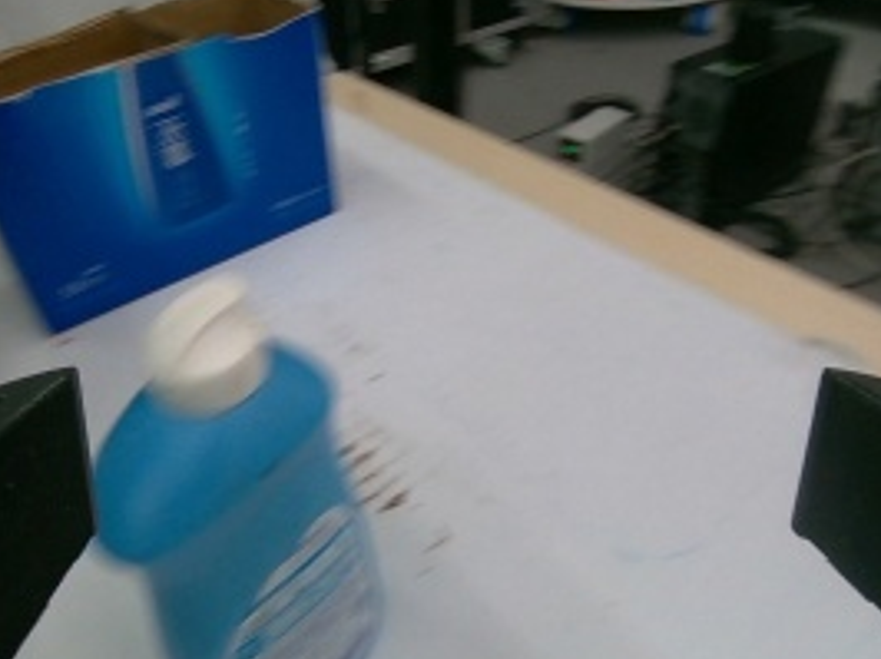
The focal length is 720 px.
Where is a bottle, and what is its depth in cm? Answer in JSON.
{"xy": [230, 508], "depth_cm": 19.8}
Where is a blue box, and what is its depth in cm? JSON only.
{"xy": [147, 117], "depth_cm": 46.2}
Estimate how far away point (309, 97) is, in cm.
52.7
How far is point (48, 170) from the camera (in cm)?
44.4
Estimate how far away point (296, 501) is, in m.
0.223
